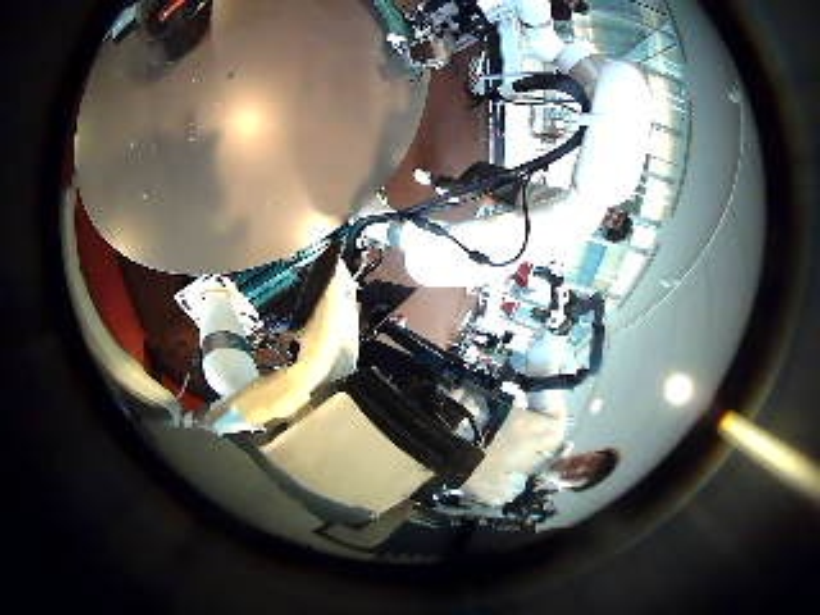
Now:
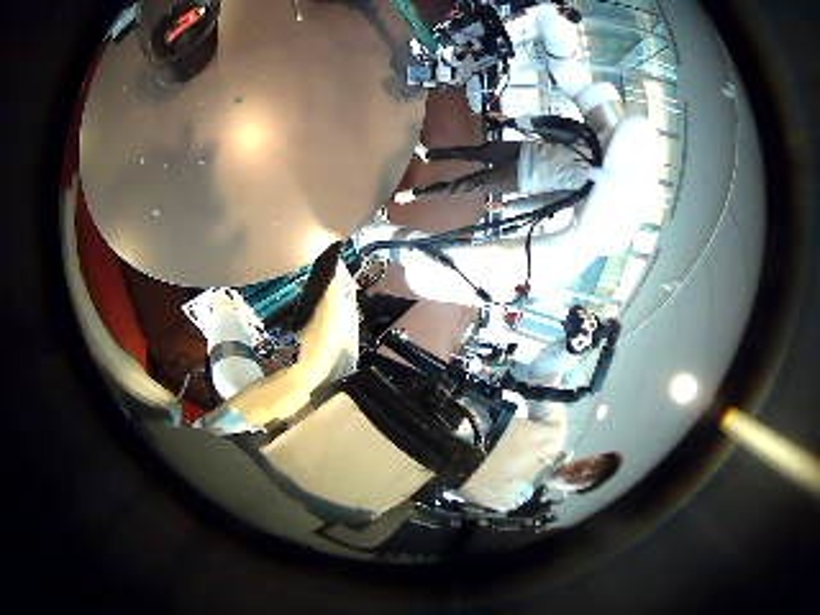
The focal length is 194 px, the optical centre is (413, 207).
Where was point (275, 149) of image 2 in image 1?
[268, 127]
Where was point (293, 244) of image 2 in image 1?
[292, 230]
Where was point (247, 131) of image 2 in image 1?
[243, 111]
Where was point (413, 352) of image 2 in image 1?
[411, 339]
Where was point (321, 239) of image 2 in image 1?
[320, 224]
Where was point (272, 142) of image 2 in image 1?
[270, 121]
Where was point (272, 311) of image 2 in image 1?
[267, 298]
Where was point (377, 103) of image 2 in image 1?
[377, 81]
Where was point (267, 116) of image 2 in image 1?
[264, 94]
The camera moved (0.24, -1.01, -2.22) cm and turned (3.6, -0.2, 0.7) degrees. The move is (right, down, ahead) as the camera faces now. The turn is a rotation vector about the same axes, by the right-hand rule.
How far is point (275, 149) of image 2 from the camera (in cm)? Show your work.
Same point in image 1: (268, 127)
Lens distortion: too large to triangulate
Depth by eye: about 28.1 cm
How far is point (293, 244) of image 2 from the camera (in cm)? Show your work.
Same point in image 1: (292, 230)
Lens distortion: too large to triangulate
Depth by eye: about 33.2 cm
